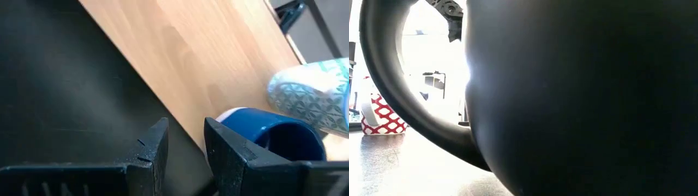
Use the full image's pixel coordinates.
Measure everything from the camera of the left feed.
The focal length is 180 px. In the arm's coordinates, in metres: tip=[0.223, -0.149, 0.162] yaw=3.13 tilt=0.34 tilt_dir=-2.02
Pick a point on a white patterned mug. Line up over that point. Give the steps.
White patterned mug: pixel (313, 95)
Spot straight below the gripper: (168, 107)
Offset right in the picture ~ 0.138 m
Offset up in the picture ~ 0.019 m
Picture right, in the arm's axes = (cos(yaw), sin(yaw)) = (cos(3.13), sin(3.13)) = (-1.000, 0.012)
Picture up, in the arm's axes = (-sin(yaw), cos(yaw)) = (-0.012, -1.000)
Move = offset right * picture right + offset up * picture up = 0.138 * (-1.000, 0.012) + 0.019 * (-0.012, -1.000) = (-0.138, -0.017) m
New position = tip + move = (0.223, -0.149) + (-0.138, -0.017) = (0.085, -0.166) m
Length of the move = sqrt((-0.138)**2 + (-0.017)**2) = 0.139 m
Lined up already (within 0.02 m)? 0.139 >= 0.02, so no
